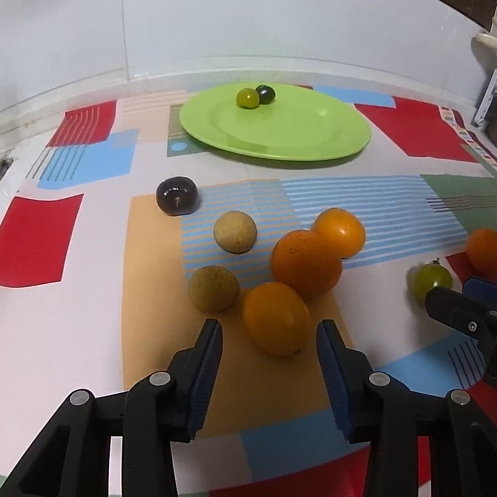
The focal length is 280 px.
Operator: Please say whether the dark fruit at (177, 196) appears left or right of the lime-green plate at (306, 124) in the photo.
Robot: left
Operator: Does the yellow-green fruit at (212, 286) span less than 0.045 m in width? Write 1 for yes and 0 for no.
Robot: 1
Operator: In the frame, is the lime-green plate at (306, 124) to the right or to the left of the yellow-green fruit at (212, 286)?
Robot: right
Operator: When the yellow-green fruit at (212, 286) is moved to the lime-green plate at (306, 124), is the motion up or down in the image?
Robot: up
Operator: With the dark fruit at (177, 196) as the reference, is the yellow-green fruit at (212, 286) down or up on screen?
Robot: down
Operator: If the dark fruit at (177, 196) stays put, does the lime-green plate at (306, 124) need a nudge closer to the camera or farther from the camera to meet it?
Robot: closer
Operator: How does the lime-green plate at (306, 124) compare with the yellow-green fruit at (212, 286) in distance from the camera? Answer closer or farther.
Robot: farther
